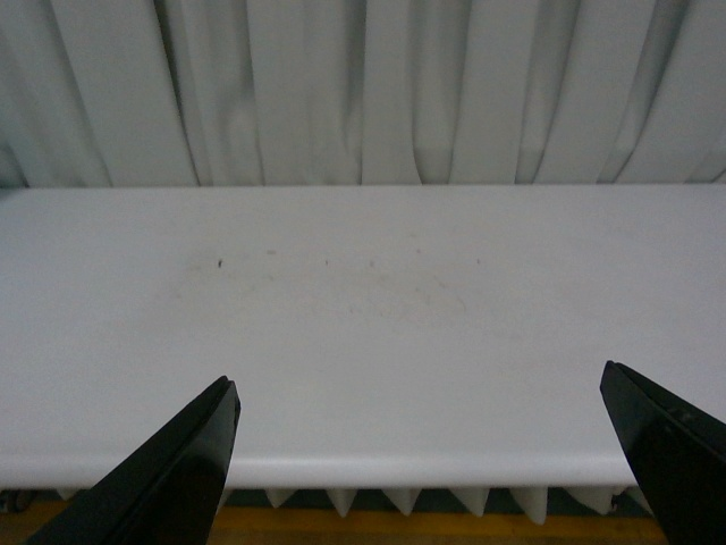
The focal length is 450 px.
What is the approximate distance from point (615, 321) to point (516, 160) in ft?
0.973

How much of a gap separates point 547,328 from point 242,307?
1.061ft

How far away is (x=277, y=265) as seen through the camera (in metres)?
0.544

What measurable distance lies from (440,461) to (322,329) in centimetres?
18.3

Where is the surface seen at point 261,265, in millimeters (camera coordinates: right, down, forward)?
(-123, -16, 544)

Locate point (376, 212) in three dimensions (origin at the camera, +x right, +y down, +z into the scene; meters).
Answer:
(0.017, -0.090, 0.628)

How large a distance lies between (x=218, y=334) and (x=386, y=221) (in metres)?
0.266

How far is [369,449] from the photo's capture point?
1.163 ft

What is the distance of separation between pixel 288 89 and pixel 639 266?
0.498 m

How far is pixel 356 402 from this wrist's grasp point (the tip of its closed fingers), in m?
0.299

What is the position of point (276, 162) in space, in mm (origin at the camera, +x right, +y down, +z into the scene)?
(-129, -170, 667)

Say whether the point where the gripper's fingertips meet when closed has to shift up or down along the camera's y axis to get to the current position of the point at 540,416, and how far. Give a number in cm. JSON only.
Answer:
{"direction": "down", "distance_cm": 9.2}

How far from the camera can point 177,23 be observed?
0.560 metres

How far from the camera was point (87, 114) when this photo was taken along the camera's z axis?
0.628 meters

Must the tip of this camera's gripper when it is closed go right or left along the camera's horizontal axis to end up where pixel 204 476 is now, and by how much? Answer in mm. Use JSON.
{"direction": "left", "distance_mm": 38}

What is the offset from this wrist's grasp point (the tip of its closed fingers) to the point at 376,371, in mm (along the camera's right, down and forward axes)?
(4, 64, 316)

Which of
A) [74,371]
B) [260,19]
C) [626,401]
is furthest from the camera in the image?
[260,19]

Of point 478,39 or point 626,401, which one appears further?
point 478,39

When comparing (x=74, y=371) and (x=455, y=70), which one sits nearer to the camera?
(x=74, y=371)

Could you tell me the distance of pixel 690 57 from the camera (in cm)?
57.9

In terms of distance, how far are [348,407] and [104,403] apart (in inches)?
8.43

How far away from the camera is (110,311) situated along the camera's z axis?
487 mm

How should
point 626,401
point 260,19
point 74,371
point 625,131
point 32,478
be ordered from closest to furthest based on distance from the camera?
1. point 626,401
2. point 32,478
3. point 74,371
4. point 260,19
5. point 625,131

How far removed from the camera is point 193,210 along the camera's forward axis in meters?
0.640

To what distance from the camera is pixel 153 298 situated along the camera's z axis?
499 millimetres

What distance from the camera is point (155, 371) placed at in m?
0.421

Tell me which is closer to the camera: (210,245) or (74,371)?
(74,371)
